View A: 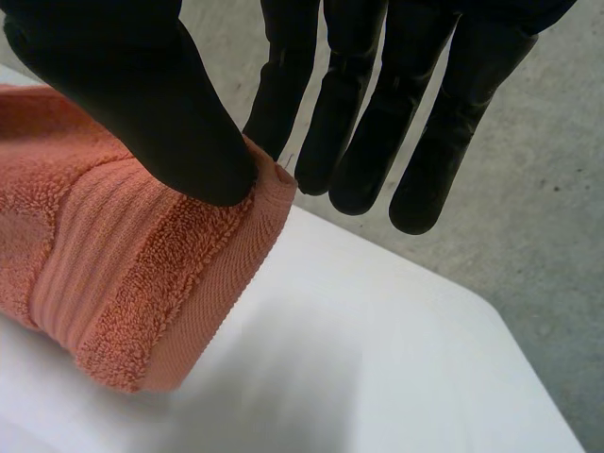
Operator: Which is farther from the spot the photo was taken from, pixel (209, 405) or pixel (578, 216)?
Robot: pixel (578, 216)
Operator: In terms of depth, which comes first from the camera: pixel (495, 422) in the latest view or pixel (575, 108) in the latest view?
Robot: pixel (495, 422) in the latest view
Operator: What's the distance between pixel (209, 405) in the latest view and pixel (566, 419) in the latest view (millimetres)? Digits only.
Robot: 749
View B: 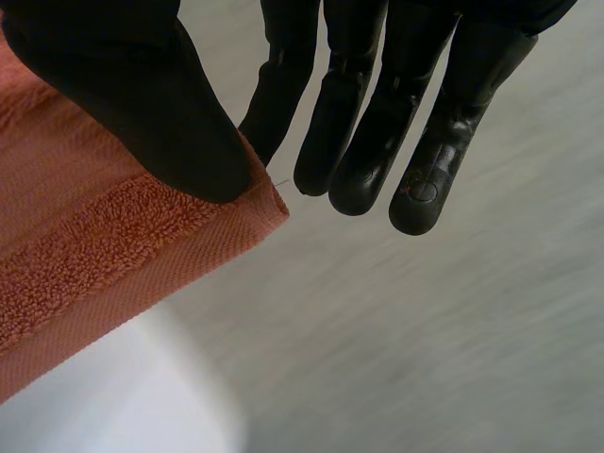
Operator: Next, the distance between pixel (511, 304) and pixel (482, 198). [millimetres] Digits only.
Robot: 172
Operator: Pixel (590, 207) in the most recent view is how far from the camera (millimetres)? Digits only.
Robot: 539
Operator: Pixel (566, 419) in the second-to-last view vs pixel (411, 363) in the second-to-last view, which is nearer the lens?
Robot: pixel (411, 363) in the second-to-last view
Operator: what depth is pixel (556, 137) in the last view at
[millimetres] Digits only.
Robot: 526
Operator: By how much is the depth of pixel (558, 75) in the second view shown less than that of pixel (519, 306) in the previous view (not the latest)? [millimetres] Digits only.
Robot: 116
